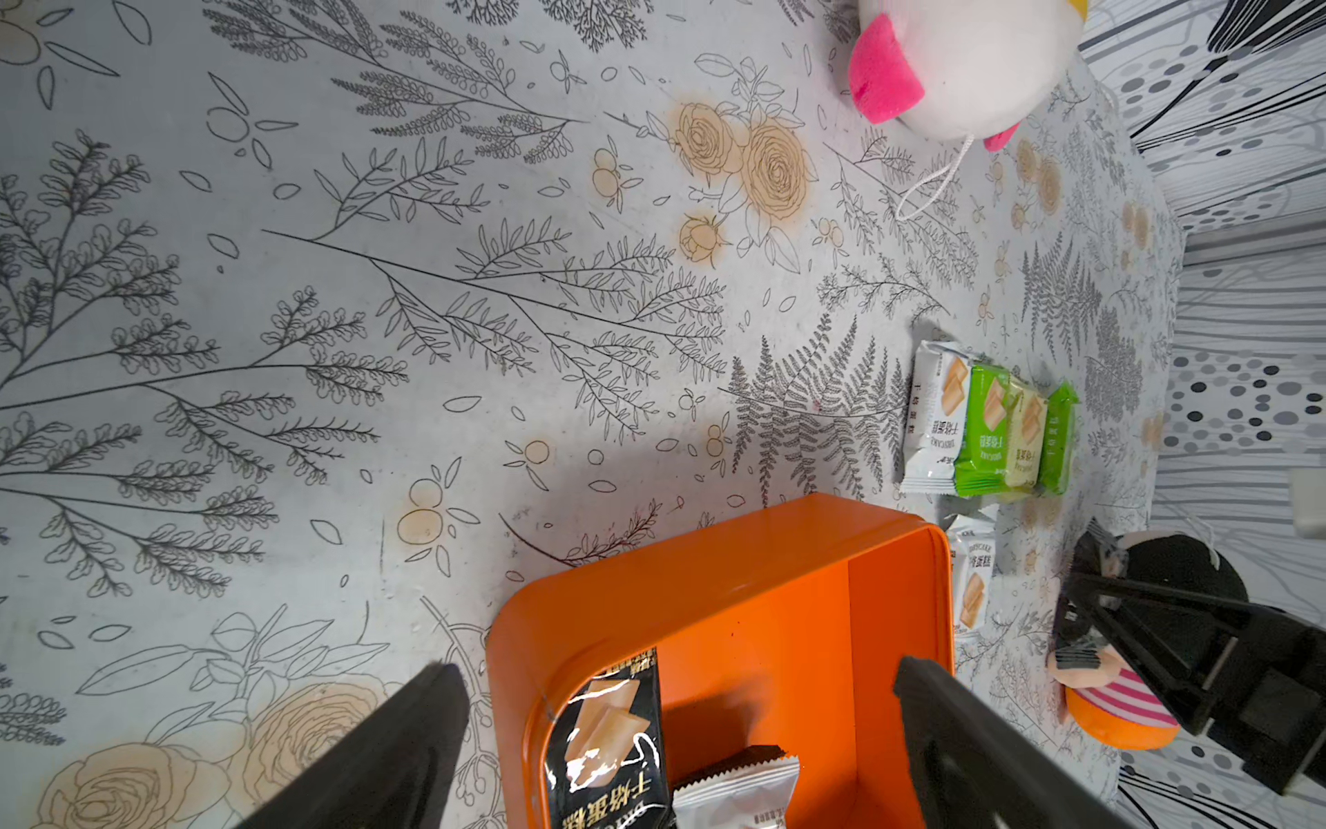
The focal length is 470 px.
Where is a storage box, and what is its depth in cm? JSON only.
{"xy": [822, 608], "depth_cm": 24.4}
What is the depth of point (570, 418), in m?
0.173
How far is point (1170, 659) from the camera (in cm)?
24.2
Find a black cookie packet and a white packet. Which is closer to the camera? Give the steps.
Black cookie packet: pixel (605, 767), depth ~ 15.0 cm
White packet: pixel (941, 369), depth ~ 26.7 cm
Comparison: 15.0 < 26.7
Closer to the camera: black cookie packet
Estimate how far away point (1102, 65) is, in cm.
39.6
